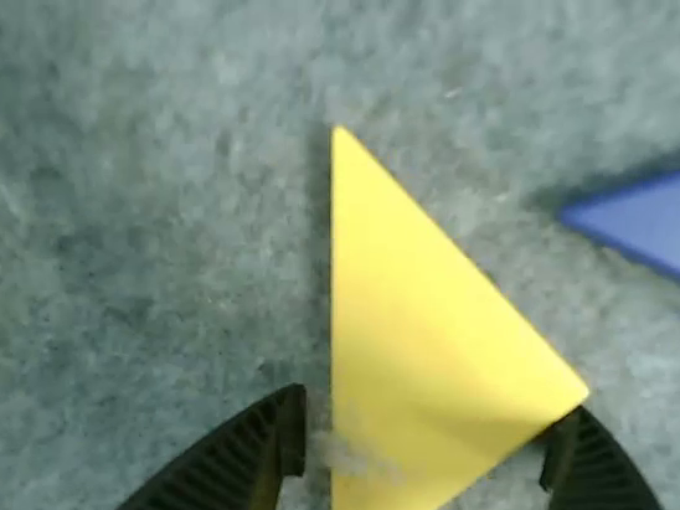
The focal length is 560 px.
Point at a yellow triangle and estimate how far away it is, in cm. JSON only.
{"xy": [447, 381], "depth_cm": 11.0}
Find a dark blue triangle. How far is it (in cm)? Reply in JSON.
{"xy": [665, 222], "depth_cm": 9.7}
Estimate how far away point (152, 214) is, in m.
0.123
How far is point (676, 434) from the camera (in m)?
0.112
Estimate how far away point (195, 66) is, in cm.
11.5
